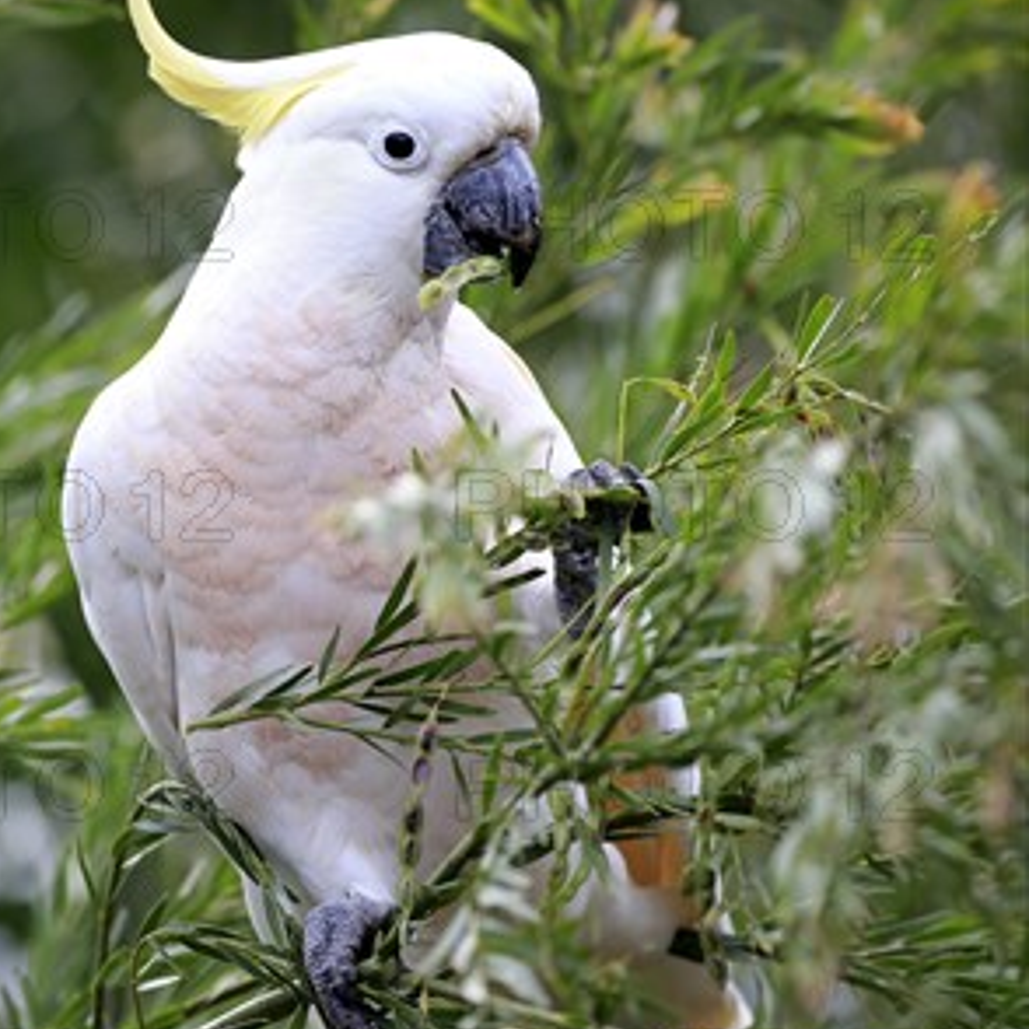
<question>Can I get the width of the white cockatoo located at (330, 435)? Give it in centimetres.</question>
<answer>About 16.2 centimetres, judging by the image.</answer>
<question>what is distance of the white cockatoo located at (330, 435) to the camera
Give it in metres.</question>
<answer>It's 1.164 metres away.</answer>
